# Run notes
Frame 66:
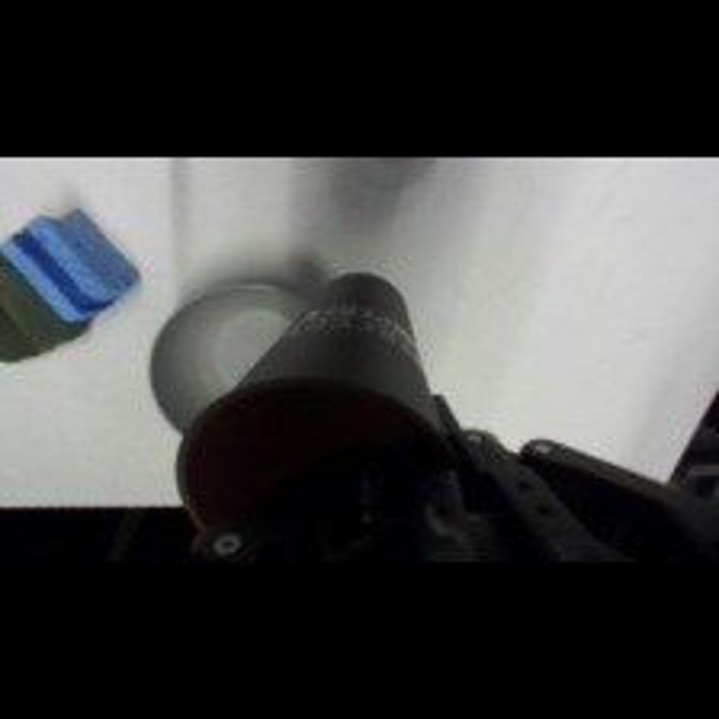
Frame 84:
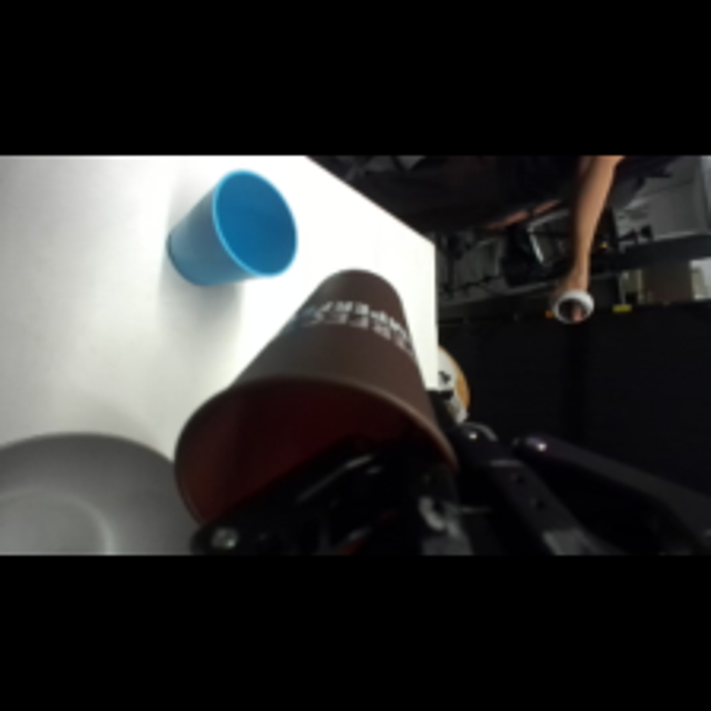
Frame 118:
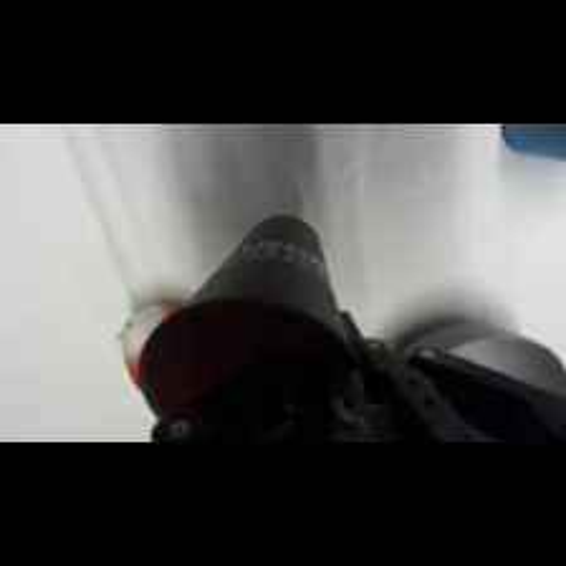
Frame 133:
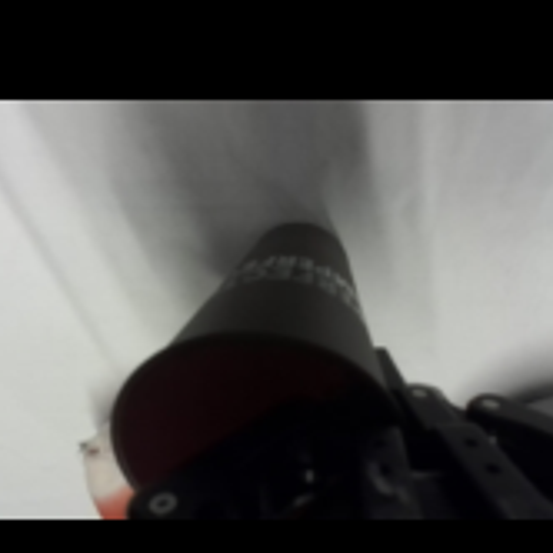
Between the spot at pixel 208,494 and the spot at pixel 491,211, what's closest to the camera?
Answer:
The spot at pixel 208,494
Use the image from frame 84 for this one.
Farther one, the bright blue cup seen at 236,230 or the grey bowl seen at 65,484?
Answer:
The bright blue cup
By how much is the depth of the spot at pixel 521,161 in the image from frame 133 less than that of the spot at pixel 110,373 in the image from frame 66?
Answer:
17.2cm
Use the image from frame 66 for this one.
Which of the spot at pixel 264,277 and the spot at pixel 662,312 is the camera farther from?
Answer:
The spot at pixel 662,312
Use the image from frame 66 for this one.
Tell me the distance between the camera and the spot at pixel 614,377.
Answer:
46.2cm
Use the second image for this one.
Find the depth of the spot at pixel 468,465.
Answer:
10.3cm
